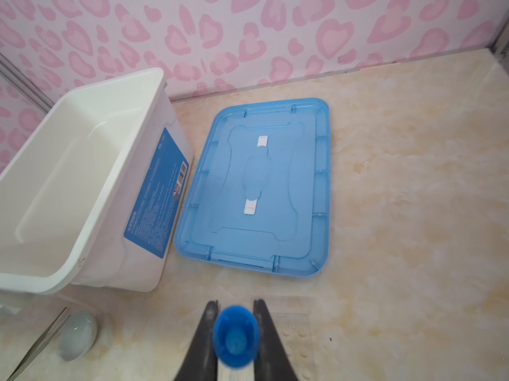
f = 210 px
Query: Pulling the white bin at (39, 237) to centre it in the picture: is the leading edge its right or left side?
Result: Right
Query: In the picture, is moving to the small round dish at (80, 330) from the centre a move towards or away from the right edge?
Result: Away from
